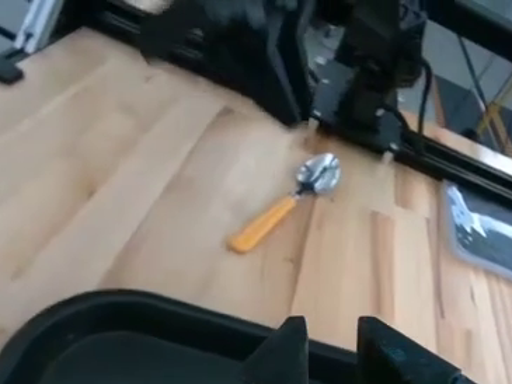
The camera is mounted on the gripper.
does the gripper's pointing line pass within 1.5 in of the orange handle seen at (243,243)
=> no
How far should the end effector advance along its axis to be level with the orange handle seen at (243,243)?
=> 27.5 cm
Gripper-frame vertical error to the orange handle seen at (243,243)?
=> down 7.2 cm
